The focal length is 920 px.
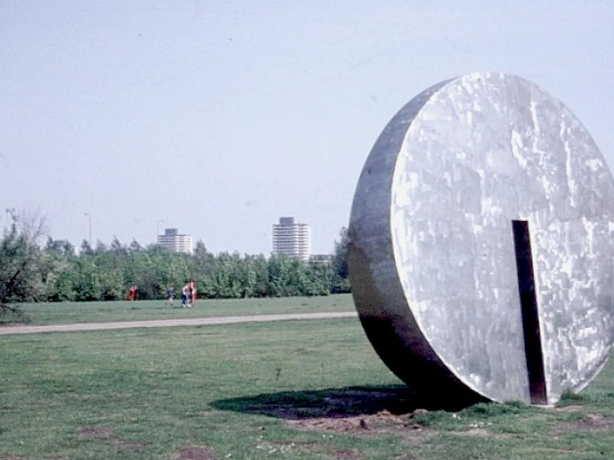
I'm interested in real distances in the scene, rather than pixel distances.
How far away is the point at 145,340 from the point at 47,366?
734cm

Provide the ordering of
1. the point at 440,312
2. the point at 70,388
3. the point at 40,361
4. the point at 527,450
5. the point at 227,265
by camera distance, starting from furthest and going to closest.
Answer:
1. the point at 227,265
2. the point at 40,361
3. the point at 70,388
4. the point at 440,312
5. the point at 527,450

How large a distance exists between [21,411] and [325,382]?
5182 mm

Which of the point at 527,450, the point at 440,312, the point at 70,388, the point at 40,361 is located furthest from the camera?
the point at 40,361

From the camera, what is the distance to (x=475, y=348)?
1122 cm

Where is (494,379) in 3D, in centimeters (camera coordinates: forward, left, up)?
(1137, -231, -185)

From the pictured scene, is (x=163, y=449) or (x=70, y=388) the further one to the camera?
(x=70, y=388)

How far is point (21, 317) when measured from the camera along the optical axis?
37383mm

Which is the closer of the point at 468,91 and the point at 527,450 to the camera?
the point at 527,450

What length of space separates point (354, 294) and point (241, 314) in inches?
1191

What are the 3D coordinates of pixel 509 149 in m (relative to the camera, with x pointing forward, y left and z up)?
(12.04, -2.66, 1.06)

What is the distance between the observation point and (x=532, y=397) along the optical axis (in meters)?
11.8

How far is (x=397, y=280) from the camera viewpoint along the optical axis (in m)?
10.6

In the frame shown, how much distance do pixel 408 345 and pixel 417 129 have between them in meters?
2.63

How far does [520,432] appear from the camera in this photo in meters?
10.1

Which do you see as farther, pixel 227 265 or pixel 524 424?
pixel 227 265

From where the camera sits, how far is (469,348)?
11.2 m

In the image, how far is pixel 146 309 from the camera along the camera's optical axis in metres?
49.2

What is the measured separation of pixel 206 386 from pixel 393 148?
5947 mm

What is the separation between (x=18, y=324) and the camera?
35167mm

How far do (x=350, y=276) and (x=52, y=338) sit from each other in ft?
56.6

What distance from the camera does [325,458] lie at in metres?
9.01

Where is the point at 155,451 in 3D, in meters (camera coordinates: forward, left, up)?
(9.45, 1.56, -2.28)
